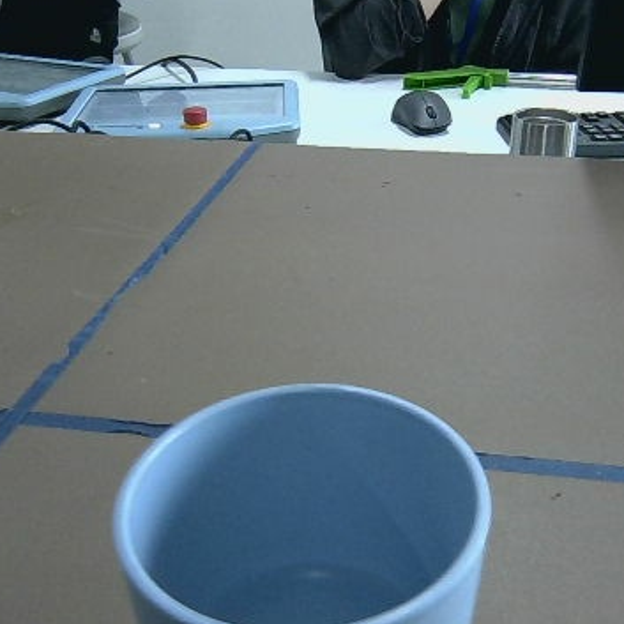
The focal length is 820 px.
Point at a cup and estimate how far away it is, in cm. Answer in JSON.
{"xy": [303, 525], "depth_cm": 21.6}
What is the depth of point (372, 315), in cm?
45.5
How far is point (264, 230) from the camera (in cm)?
55.2
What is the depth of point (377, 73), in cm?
131.7
